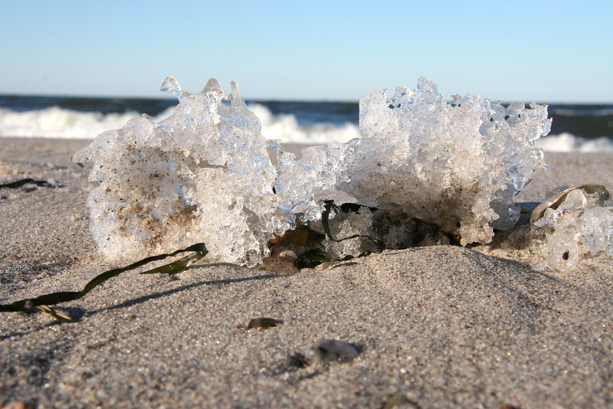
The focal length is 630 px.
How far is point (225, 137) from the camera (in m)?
0.300
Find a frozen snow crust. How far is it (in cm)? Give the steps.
Location: (287, 193)
Edges: (90, 193), (539, 152)
Size in pixels = sqrt((539 - 90)^2 + (193 - 152)^2) = 451 px
Physical size ≈ 21.8 cm
Depth = focal length * physical size / size in pixels = 630 * 21.8 / 451 = 30.5 cm
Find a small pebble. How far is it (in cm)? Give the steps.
Location: (330, 352)
Edges: (304, 352), (357, 351)
Size in pixels = sqrt((357 - 304)^2 + (352 - 351)^2) = 53 px
Physical size ≈ 1.8 cm
Depth = focal length * physical size / size in pixels = 630 * 1.8 / 53 = 21.4 cm
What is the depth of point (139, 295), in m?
0.264
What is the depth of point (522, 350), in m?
0.223
